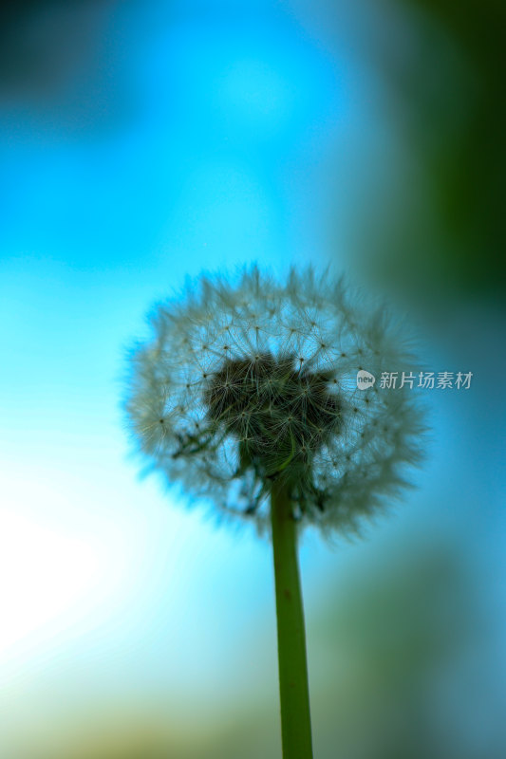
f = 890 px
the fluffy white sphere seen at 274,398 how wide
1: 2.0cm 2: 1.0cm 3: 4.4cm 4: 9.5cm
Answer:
3
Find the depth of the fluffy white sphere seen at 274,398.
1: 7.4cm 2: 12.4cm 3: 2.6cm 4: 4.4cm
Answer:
2
